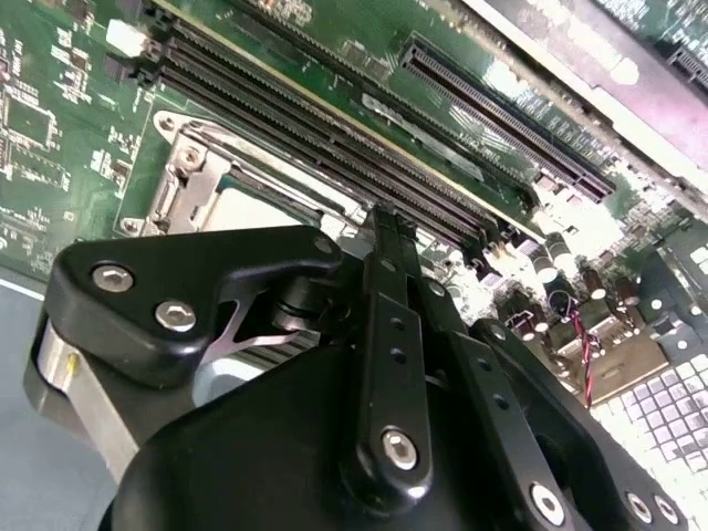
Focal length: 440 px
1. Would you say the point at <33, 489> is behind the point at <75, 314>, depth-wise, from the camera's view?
yes
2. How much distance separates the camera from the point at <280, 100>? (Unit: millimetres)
Close to 146 mm.
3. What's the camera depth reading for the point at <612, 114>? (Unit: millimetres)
Somewhere near 77 mm.
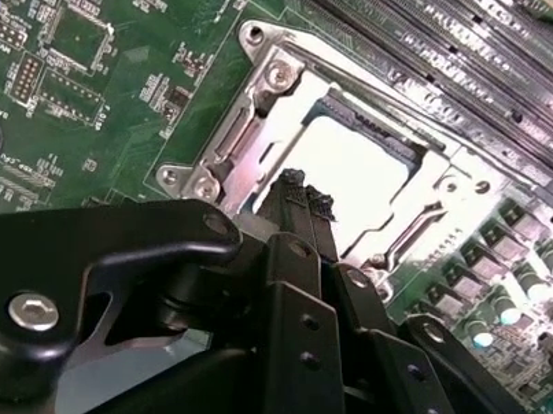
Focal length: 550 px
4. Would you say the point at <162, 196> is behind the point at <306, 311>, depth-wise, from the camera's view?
yes
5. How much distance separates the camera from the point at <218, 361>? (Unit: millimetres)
Close to 83 mm.
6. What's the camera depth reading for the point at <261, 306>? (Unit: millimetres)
Somewhere near 96 mm.
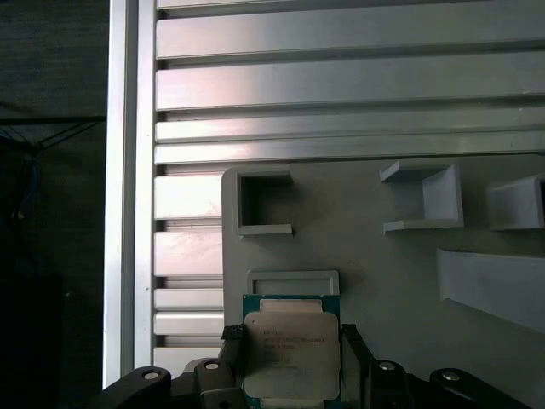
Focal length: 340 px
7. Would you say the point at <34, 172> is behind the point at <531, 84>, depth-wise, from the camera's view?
yes
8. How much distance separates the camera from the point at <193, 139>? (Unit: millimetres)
Close to 245 mm.
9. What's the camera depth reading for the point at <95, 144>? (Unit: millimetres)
Somewhere near 1140 mm.
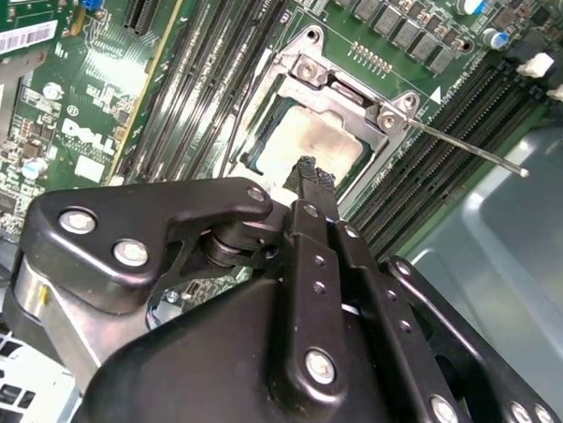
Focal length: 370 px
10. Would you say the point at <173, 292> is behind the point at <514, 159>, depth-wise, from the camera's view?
yes
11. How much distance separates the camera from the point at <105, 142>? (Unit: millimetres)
Close to 189 mm.
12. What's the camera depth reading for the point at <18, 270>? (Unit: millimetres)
Somewhere near 74 mm.
